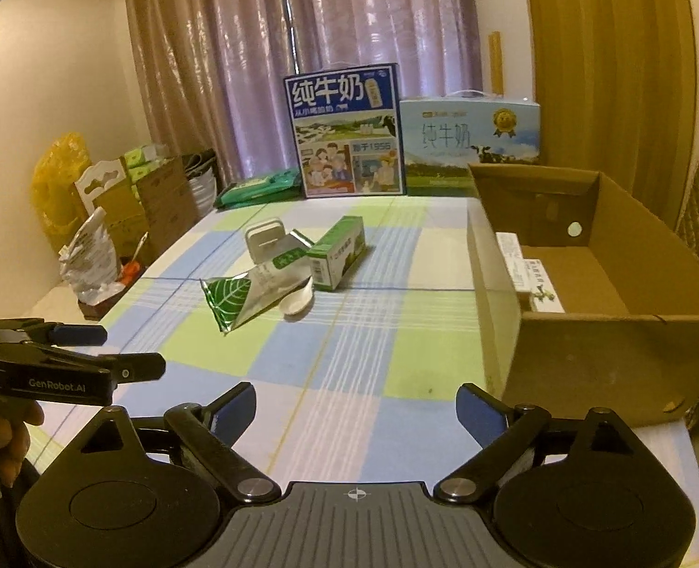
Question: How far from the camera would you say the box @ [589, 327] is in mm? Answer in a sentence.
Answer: That's 168 mm.

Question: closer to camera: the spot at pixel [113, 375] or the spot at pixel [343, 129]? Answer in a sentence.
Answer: The spot at pixel [113, 375] is closest.

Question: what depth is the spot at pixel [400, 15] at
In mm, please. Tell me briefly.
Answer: Maybe 1169 mm.

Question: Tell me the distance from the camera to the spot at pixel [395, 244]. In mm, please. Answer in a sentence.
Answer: The camera is 532 mm from the spot at pixel [395, 244].

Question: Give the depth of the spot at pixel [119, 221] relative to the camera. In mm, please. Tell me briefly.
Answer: Somewhere near 1141 mm.

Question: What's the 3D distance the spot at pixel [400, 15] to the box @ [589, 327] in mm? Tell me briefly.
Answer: About 1565 mm apart.

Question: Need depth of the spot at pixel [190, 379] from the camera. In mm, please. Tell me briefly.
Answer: Looks like 348 mm.

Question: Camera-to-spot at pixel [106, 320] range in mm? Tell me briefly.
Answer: Maybe 474 mm.

